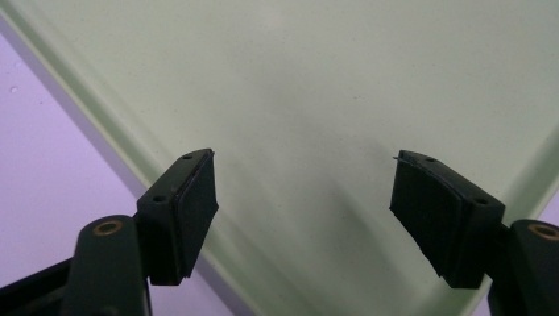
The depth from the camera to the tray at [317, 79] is 5.7 in.
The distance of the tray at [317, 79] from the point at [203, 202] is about 3.5 in.
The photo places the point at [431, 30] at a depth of 6.1 in.
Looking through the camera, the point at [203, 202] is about 3.3 in away.
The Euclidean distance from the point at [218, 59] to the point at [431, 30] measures 4.5 in.
